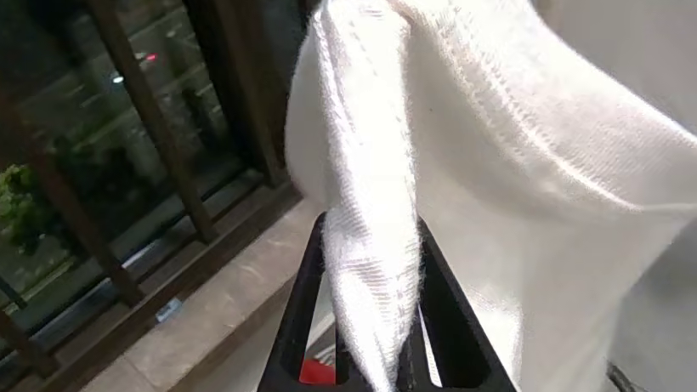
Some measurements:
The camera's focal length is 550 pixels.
How far back from the lens is the spot at (232, 2), in millimetres? 668 millimeters or so.
If I'm looking through this camera, how far away is the spot at (207, 384), in millimetres? I'd estimate 727 millimeters.
What is the distance between the camera and the spot at (108, 29), in millimetres? 575 millimeters.
